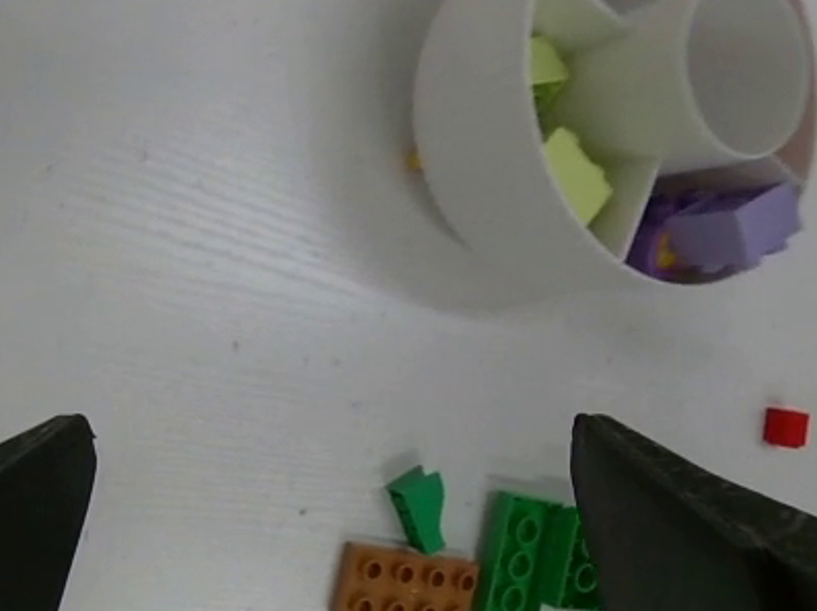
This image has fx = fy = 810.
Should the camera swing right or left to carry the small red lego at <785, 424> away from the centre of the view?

Left.

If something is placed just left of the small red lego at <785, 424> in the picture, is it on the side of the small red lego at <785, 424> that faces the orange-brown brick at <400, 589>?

Yes.

